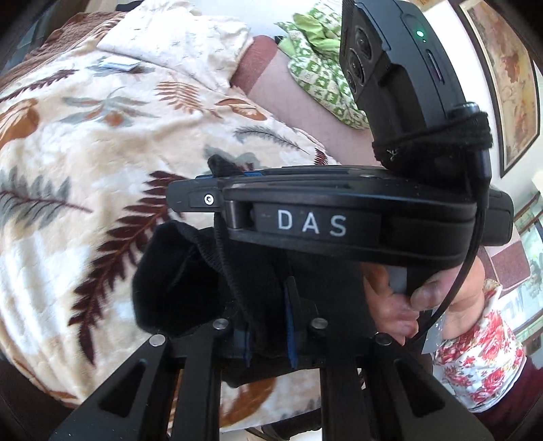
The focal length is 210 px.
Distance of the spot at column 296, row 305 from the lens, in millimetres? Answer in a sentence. Relative to the camera, the spot at column 296, row 305 sits at a depth of 90 millimetres.
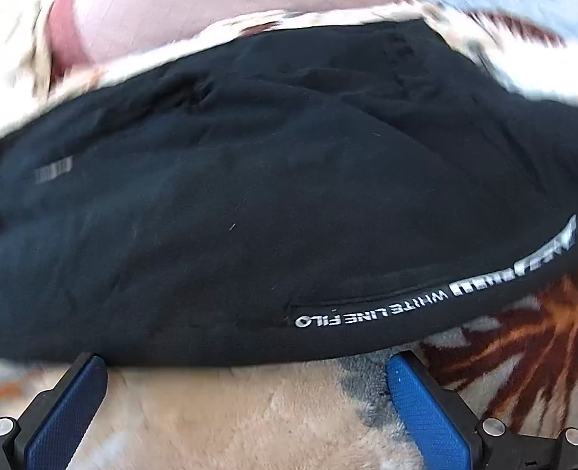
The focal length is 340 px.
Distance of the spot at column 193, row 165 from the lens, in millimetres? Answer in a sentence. Relative to the camera, the spot at column 193, row 165 sits at a depth of 172 millimetres.
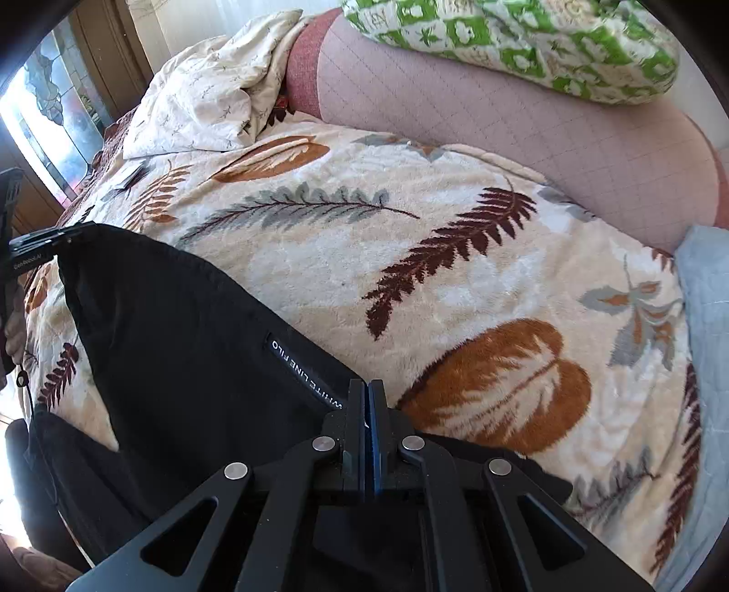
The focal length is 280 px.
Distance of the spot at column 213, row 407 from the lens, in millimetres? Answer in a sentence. Relative to the camera, the spot at column 213, row 407 sits at a depth of 158 millimetres.
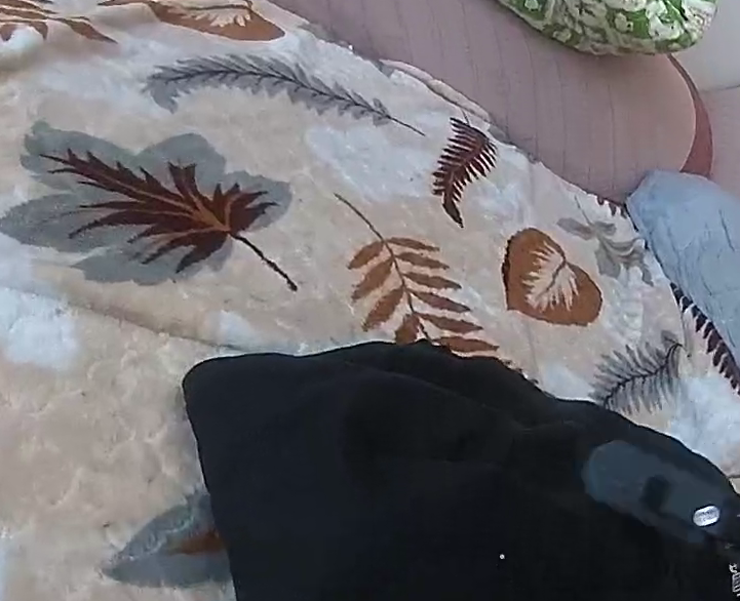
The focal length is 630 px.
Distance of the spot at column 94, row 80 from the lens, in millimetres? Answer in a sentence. Relative to the camera, the spot at column 94, row 80 sits at a depth of 329 millimetres.
